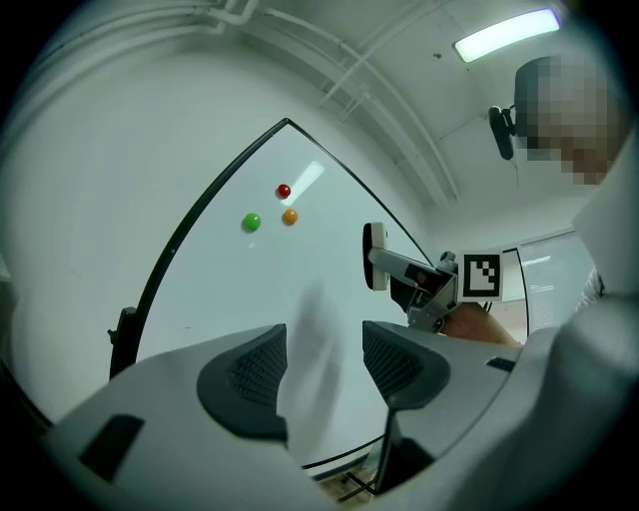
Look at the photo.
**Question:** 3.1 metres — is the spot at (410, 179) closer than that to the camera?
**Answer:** yep

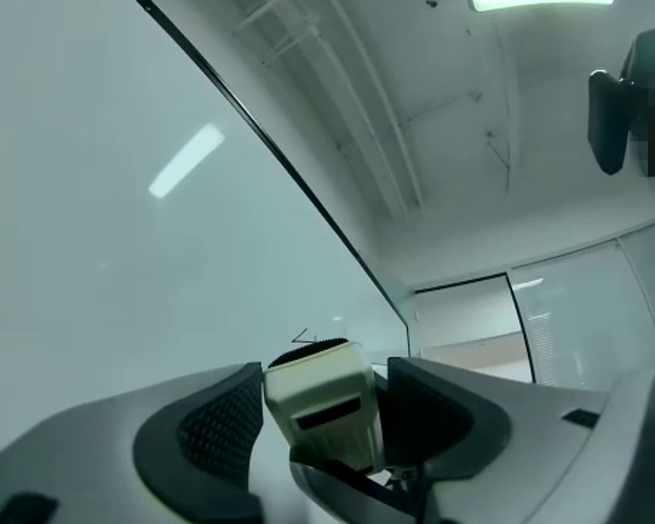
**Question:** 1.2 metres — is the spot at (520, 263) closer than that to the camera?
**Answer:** nope

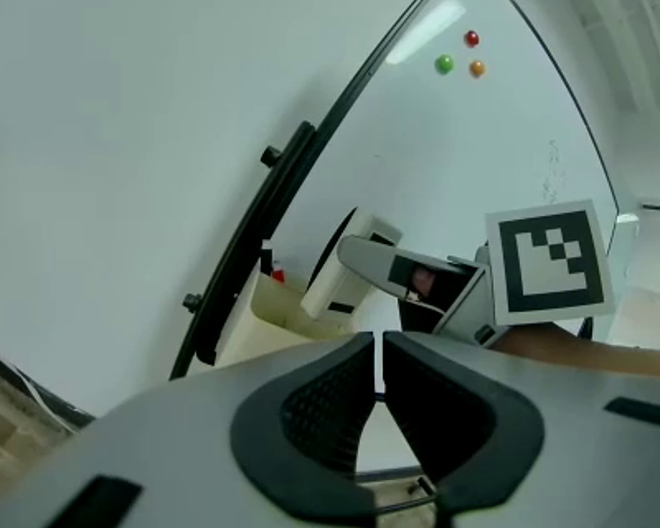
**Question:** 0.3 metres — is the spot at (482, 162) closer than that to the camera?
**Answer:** nope

